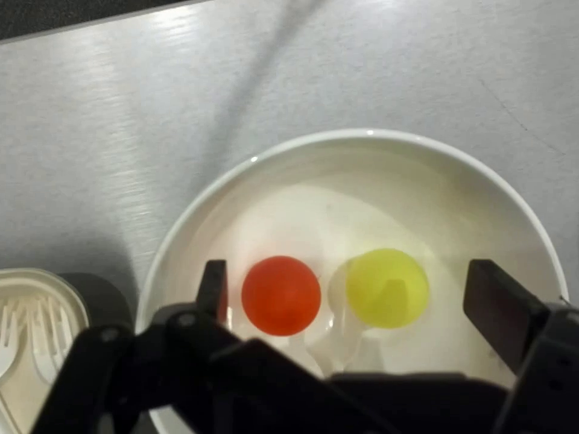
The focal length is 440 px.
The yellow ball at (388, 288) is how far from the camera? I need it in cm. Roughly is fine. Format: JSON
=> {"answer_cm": 22}
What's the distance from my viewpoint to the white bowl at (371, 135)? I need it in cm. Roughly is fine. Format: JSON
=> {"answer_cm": 17}
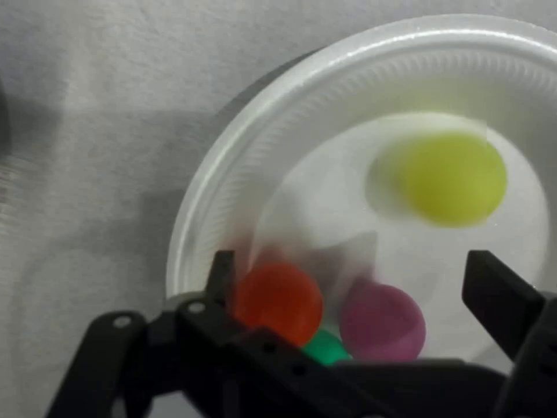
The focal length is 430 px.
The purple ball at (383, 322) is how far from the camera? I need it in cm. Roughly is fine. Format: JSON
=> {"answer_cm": 19}
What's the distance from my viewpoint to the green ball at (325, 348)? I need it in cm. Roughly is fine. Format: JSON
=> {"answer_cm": 19}
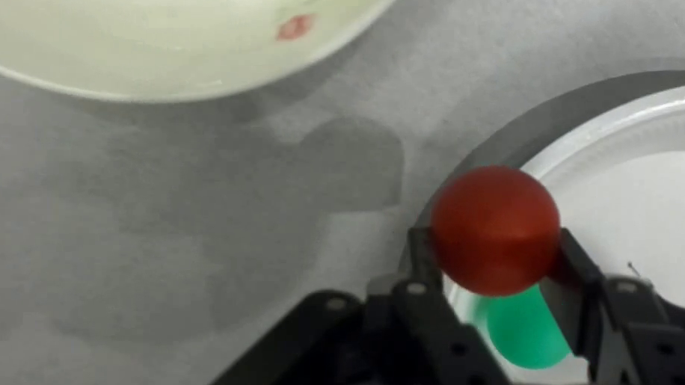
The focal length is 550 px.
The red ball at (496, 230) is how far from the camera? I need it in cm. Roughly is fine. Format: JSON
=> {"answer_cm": 15}
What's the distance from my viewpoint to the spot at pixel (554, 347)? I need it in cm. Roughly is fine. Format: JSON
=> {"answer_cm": 23}
